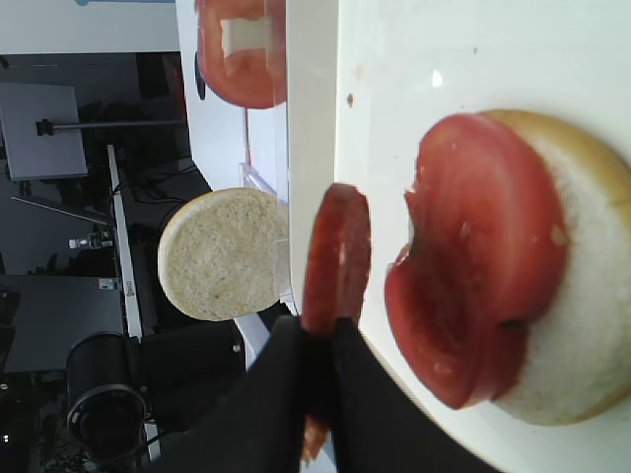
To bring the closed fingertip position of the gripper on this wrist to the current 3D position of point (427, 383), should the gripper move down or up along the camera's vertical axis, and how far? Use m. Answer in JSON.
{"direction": "down", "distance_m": 0.021}

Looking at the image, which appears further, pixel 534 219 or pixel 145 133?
pixel 145 133

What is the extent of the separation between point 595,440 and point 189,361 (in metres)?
0.370

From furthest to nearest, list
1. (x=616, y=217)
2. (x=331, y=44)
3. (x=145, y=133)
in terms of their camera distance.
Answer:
(x=145, y=133), (x=331, y=44), (x=616, y=217)

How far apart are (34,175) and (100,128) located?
30.9 centimetres

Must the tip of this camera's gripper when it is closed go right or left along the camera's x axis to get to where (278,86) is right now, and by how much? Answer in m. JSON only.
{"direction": "left", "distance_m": 0.020}

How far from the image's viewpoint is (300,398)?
0.098 metres

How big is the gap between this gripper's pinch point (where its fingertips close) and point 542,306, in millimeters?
57

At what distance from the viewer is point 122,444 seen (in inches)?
16.47

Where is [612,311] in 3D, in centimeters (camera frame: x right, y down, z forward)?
(6.4, 2.0, 10.6)

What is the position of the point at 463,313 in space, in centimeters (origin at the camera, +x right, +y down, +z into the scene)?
(4.1, 2.6, 13.8)

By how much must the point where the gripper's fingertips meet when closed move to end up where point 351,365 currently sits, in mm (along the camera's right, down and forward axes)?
(7, -5, -27)

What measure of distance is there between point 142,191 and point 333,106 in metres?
2.607

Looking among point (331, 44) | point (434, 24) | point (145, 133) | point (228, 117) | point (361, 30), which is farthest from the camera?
point (145, 133)

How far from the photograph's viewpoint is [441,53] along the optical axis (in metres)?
0.166

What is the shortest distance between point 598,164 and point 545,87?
0.098 ft

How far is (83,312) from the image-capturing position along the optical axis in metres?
1.016

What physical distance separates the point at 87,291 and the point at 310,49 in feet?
3.347

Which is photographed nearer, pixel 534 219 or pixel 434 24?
pixel 534 219

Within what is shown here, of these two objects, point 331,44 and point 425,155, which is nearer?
point 425,155

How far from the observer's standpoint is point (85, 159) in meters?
1.929

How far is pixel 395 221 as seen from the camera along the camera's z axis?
210 millimetres

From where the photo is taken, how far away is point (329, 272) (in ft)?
0.345

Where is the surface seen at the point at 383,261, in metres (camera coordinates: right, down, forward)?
(0.031, 0.019, 0.227)

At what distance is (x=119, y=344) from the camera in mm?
451

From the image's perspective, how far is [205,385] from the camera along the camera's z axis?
17.40 inches

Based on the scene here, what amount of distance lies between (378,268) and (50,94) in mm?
1989
